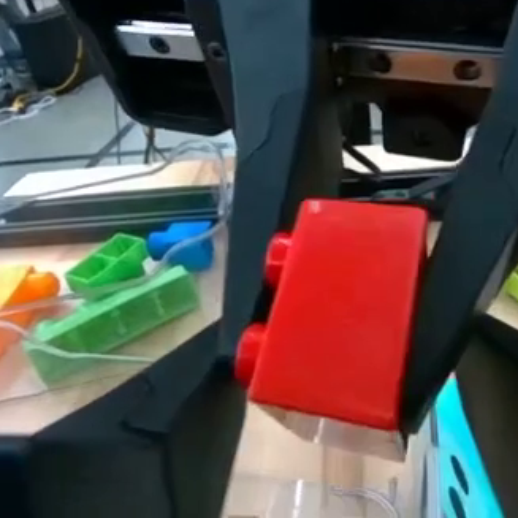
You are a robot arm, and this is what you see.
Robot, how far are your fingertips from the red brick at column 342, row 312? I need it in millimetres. 42 mm
